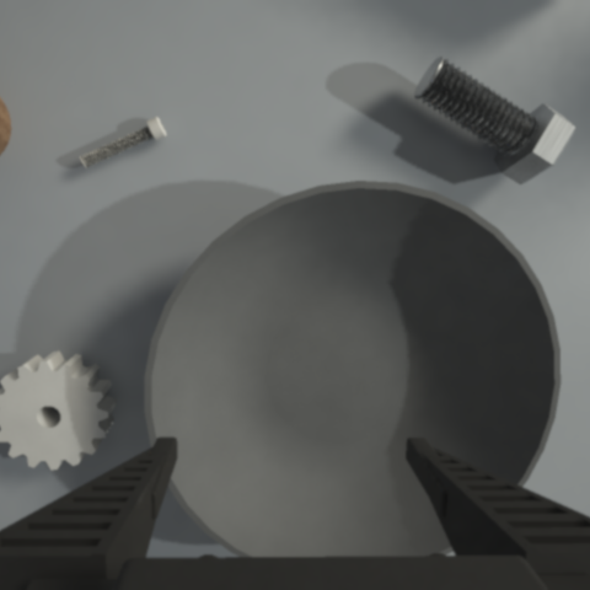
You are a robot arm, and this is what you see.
In this image, the bolt at (124, 143) sits on the gripper's left.
Relative to the jaws, the side-to-side position of the gear at (44, 423) is 11.3 cm to the left.
Between the bolt at (497, 121) and the bowl at (348, 369), the closer to the fingers is the bowl.
With respect to the gripper tips, the lateral displacement of the spot at pixel (235, 323) is 2.1 cm to the left.
To center the spot at pixel (231, 75) on the tool axis, the gripper moves 2.2 cm to the left and 13.0 cm up.
Measured at the fingertips, my distance to the spot at pixel (103, 392) is 12.7 cm.
